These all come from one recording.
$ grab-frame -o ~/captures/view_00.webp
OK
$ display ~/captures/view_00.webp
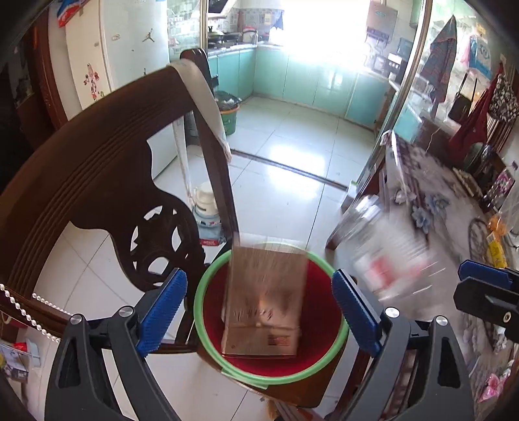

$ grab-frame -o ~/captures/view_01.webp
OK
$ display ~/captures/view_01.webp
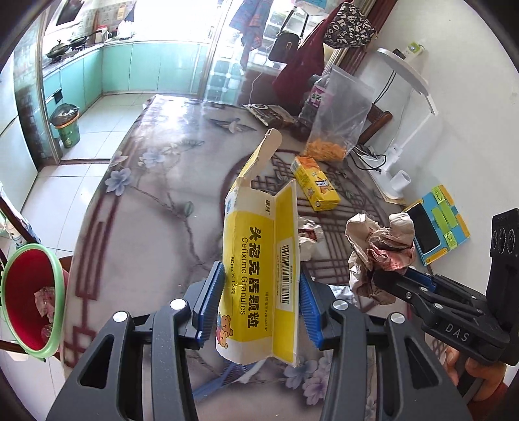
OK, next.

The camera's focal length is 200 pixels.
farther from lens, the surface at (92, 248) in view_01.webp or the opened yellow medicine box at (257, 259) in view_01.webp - the surface at (92, 248) in view_01.webp
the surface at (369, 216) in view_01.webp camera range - 47.7 centimeters
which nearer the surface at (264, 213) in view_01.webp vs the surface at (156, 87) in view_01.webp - the surface at (264, 213) in view_01.webp
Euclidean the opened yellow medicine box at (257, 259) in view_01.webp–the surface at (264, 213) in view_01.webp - 3.1 centimeters
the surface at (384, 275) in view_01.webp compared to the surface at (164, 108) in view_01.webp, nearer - the surface at (384, 275) in view_01.webp
